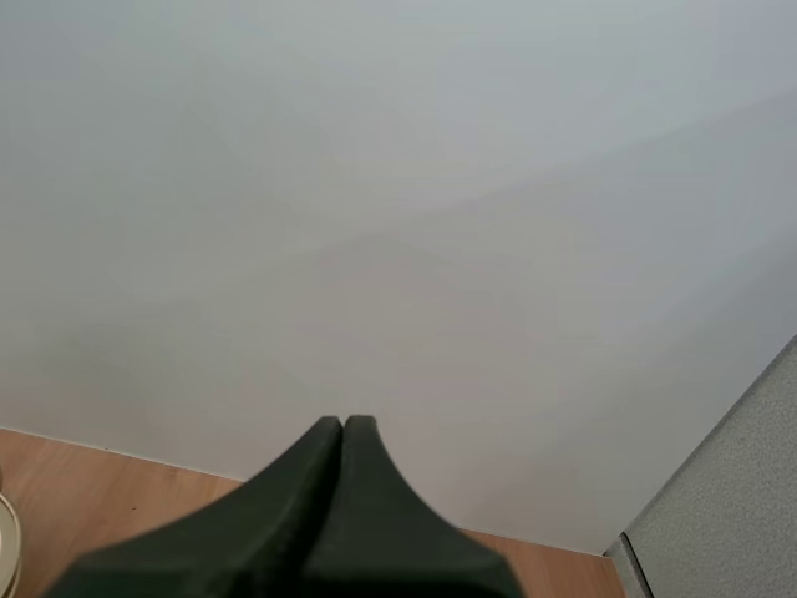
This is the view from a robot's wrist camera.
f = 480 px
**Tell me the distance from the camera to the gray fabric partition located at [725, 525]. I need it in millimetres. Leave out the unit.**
464

